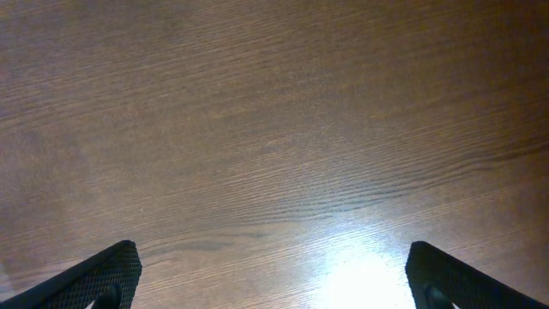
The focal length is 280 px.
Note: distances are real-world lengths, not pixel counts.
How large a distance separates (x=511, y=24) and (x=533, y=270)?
0.29m

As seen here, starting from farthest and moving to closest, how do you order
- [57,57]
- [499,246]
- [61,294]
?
[499,246], [57,57], [61,294]

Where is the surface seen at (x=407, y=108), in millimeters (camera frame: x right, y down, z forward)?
(147, -49, 301)

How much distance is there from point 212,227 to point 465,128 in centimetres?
29.9

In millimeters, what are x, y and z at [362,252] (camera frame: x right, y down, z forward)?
(101, 111, 311)

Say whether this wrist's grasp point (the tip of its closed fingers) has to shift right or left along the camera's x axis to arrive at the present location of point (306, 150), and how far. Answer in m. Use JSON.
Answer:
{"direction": "right", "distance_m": 0.037}

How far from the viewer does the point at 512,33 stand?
0.30 metres

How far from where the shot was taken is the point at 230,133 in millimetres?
289

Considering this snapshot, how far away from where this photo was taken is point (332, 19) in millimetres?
287

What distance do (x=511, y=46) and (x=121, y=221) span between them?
0.46 metres

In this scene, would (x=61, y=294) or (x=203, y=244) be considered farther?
(x=203, y=244)

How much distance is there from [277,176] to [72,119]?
21.4 centimetres

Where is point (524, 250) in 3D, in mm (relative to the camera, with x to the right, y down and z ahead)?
(299, 114, 326)

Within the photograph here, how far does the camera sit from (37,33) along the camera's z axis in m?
0.27

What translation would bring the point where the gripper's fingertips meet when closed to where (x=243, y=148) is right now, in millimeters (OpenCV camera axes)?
(-30, -40, 196)

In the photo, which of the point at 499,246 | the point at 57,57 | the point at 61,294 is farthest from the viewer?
the point at 499,246

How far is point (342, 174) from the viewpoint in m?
0.30

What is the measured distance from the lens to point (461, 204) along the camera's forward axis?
315 millimetres

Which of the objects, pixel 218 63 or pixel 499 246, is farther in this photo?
pixel 499 246

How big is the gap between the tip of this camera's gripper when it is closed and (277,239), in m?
0.22

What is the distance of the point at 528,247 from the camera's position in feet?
1.07

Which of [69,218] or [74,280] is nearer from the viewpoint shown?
[74,280]

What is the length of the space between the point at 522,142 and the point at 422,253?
33.4 centimetres

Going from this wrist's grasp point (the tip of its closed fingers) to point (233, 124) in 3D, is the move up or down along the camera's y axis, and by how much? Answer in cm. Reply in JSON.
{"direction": "up", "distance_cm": 6.4}

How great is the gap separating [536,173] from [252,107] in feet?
1.10

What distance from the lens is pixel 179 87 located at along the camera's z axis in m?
0.28

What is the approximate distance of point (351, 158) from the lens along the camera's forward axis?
301 millimetres
